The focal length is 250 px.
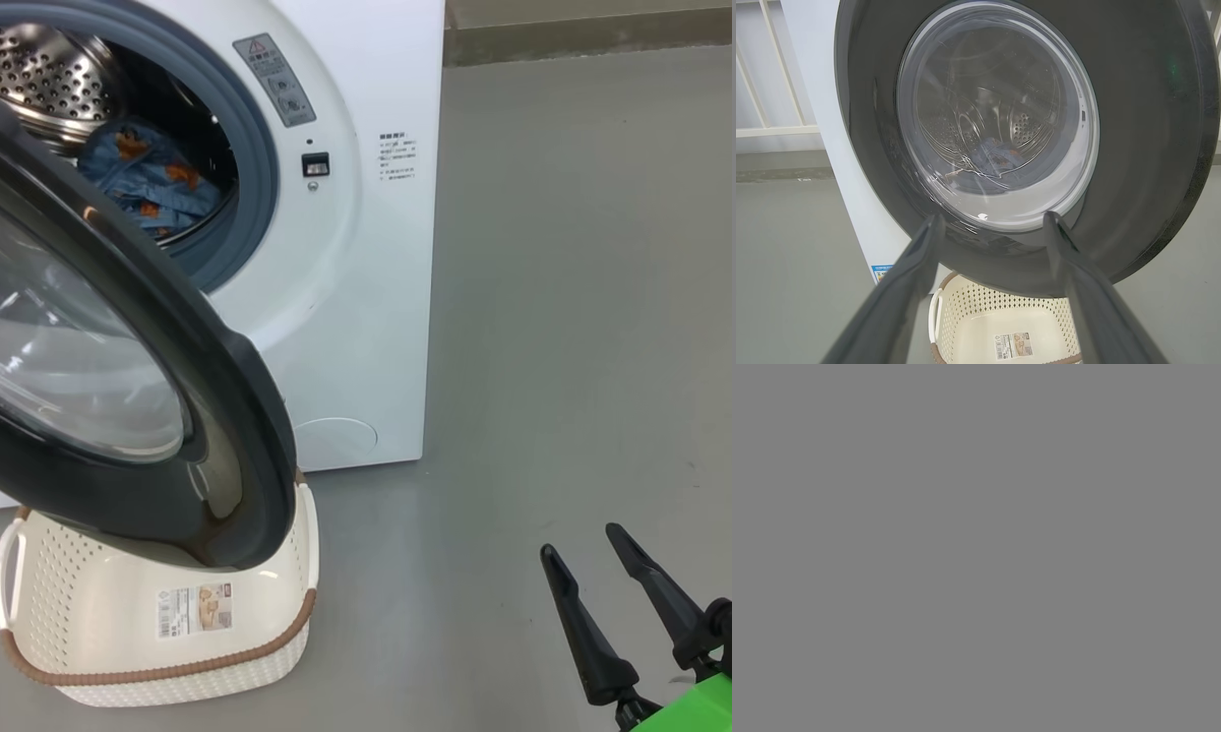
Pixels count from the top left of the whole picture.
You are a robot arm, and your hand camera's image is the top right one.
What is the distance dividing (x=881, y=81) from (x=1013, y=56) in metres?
0.196

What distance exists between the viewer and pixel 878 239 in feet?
1.668

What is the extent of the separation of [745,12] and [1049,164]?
1.231 metres

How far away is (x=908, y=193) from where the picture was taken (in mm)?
425

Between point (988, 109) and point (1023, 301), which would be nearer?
point (988, 109)

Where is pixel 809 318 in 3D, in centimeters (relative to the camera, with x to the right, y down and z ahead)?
(-38.4, 31.3, 58.6)

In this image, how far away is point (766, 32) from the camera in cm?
93.0

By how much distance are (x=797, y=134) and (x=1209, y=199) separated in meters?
1.815

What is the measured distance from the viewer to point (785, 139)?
1.182m

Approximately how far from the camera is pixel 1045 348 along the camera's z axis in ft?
1.595

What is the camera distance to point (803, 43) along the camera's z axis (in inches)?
13.01

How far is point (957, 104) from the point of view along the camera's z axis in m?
0.413

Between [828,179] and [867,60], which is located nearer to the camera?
[867,60]

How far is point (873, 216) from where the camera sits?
1.568 feet

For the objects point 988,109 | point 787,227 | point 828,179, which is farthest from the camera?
point 828,179

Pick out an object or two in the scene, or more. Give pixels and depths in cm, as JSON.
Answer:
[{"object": "door", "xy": [1002, 125], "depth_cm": 43.1}]

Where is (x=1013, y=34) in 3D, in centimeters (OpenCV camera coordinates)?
(5.0, -21.5, 34.8)

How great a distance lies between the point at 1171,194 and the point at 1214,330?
20.75 inches
